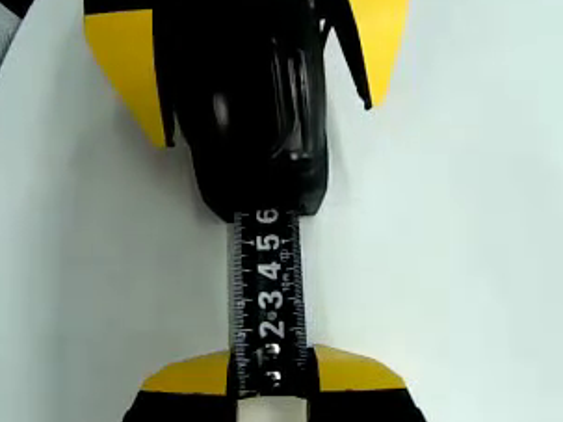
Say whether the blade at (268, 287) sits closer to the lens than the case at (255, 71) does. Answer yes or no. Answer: No
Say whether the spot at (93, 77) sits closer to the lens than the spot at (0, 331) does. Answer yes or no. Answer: No
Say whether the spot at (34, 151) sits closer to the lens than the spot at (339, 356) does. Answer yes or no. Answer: No
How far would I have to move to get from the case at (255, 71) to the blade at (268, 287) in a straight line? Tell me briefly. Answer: 68 millimetres
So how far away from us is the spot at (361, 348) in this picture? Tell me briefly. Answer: The camera is 129 millimetres from the spot at (361, 348).
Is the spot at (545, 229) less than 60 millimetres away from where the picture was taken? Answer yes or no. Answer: No
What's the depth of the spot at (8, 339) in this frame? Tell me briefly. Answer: It's about 137 millimetres away.
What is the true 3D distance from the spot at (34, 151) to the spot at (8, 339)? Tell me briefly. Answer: Just about 95 millimetres.
